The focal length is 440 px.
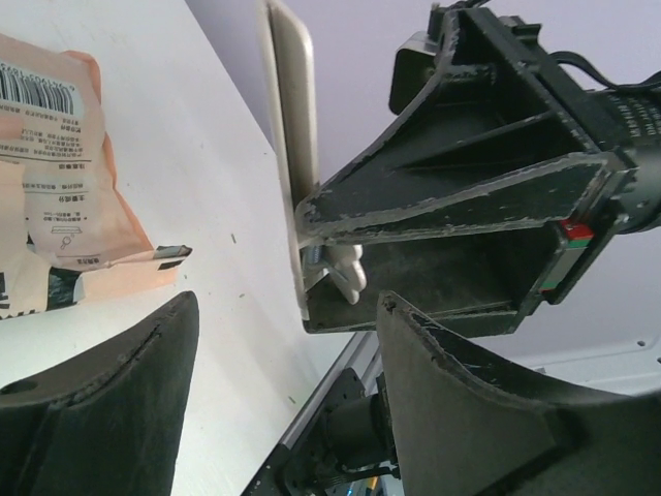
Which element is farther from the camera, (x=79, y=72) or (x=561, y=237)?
(x=79, y=72)

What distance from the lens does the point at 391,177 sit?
0.136 meters

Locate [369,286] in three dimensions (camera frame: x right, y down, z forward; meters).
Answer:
(0.014, 0.015, 0.168)

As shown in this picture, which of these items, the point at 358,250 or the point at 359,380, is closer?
the point at 358,250

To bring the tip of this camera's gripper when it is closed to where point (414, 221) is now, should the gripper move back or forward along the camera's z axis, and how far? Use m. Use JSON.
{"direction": "back", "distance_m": 0.023}

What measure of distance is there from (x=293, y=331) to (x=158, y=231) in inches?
7.53

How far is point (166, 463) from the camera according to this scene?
107 millimetres

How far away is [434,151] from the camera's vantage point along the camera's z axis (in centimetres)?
13.9

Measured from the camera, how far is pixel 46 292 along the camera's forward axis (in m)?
0.262

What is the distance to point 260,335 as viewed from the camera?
44.8 cm

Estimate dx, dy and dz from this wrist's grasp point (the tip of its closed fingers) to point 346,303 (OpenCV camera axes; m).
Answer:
(0.020, 0.002, 0.015)

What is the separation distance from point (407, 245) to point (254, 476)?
27.6 centimetres

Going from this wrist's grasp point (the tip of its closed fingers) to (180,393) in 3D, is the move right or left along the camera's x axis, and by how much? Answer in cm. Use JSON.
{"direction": "left", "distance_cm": 2.7}

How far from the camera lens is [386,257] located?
0.580ft

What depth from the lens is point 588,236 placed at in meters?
0.145

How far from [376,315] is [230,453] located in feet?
0.832

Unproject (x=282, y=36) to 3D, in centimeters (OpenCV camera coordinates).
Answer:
(-1.1, -4.9, 10.2)

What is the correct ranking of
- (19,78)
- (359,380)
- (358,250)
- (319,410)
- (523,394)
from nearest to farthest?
(523,394) → (358,250) → (19,78) → (319,410) → (359,380)

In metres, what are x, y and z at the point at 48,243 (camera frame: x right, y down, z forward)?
(-0.197, -0.003, 0.292)

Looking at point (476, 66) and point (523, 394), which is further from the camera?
point (476, 66)

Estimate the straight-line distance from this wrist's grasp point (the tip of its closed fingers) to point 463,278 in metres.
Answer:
0.071

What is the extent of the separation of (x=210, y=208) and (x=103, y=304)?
0.187 metres

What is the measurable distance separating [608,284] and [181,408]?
2.150 ft

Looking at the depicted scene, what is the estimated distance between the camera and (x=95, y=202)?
1.073ft

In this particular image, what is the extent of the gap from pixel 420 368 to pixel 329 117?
62.0 cm

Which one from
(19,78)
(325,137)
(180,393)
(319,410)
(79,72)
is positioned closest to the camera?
(180,393)

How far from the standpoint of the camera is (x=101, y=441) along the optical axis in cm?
7.0
